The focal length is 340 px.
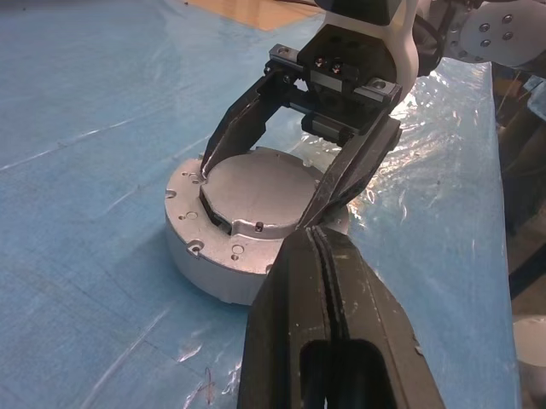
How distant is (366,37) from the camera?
0.547 ft

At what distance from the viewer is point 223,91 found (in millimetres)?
341

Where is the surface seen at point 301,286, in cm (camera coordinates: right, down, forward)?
(0.5, 1.6, 6.8)

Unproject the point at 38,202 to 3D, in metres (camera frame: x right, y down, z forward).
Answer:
(-0.139, -0.004, 0.192)

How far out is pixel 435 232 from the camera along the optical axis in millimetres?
236

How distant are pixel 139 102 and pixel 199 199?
18.6 cm

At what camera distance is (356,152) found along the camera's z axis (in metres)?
0.148

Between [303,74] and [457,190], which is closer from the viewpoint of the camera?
[303,74]

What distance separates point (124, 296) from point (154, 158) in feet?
0.375

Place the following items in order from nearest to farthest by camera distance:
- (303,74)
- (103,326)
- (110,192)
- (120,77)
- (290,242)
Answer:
(290,242) < (103,326) < (303,74) < (110,192) < (120,77)

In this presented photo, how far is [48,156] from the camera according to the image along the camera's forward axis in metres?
0.223

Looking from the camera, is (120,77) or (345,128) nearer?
(345,128)

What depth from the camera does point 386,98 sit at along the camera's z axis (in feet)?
0.519

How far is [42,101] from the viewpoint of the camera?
272 millimetres

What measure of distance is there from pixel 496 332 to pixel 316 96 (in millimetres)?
163

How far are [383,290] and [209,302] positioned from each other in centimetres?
11.0

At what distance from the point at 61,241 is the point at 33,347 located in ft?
0.190

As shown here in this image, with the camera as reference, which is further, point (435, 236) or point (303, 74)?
point (435, 236)

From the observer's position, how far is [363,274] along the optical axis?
73 millimetres

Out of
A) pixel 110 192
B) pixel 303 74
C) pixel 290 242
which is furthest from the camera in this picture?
pixel 110 192

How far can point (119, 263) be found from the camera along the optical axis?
170 millimetres

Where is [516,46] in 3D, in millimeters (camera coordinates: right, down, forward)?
(174, -118, 238)

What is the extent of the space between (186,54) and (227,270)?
348 millimetres
